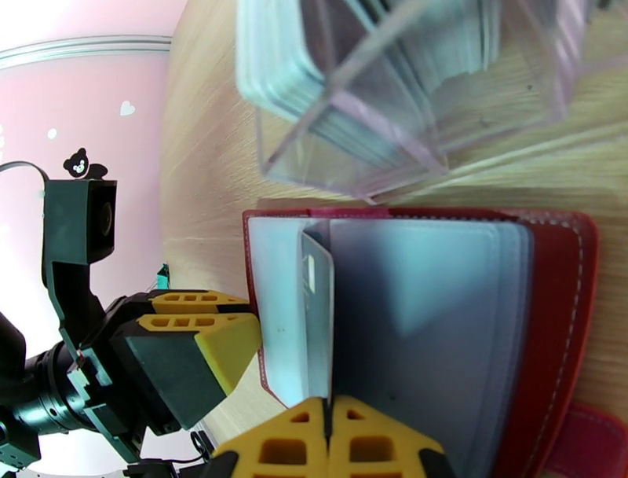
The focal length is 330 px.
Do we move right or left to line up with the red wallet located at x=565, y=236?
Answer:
right
